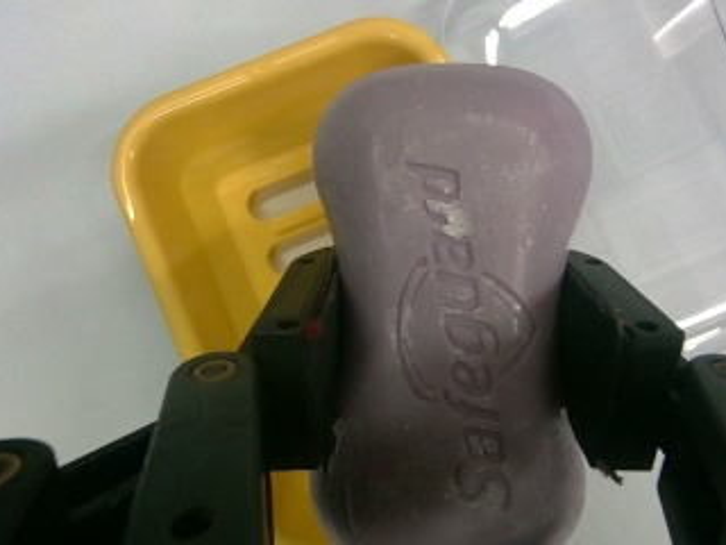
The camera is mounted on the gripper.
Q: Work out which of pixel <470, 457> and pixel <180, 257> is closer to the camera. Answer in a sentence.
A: That's pixel <470, 457>.
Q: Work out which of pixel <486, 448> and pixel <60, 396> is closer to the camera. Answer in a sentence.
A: That's pixel <486, 448>.
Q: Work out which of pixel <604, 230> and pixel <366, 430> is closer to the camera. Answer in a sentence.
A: That's pixel <366, 430>.
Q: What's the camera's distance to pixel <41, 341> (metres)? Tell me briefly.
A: Maybe 0.167 m.
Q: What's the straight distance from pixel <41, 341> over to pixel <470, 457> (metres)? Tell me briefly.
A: approx 0.155 m
